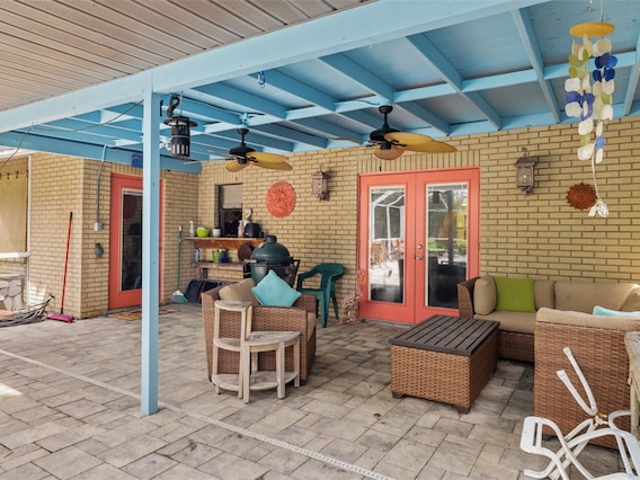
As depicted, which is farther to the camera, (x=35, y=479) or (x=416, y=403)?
(x=416, y=403)

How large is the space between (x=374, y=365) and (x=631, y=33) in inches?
144

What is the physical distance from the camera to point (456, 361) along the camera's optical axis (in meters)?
3.49

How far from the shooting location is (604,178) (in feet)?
16.8

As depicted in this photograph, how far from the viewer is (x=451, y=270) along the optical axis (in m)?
6.21

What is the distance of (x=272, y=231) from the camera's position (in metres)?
7.80

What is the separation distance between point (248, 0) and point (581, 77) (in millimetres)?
1835

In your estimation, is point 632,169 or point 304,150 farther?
point 304,150

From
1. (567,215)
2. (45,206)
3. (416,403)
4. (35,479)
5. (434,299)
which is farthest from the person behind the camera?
(45,206)

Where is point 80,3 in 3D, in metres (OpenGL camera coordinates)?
(-1.40, 1.38, -2.50)

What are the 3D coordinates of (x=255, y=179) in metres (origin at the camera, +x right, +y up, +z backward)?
(-1.21, 1.12, -8.00)

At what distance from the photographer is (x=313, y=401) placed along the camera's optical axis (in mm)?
3658

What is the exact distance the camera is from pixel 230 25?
2750mm

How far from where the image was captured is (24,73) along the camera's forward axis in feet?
12.1

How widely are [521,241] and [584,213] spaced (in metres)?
0.78

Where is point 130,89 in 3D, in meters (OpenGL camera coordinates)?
(-1.62, 1.28, -3.66)

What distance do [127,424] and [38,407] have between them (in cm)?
89

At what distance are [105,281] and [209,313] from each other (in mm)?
4050

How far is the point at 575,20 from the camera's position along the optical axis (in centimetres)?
305

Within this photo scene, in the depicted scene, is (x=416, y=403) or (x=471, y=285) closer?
(x=416, y=403)

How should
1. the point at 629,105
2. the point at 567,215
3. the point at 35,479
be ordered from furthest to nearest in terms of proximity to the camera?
1. the point at 567,215
2. the point at 629,105
3. the point at 35,479

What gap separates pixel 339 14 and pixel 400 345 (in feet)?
8.45

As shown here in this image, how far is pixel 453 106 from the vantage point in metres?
5.13
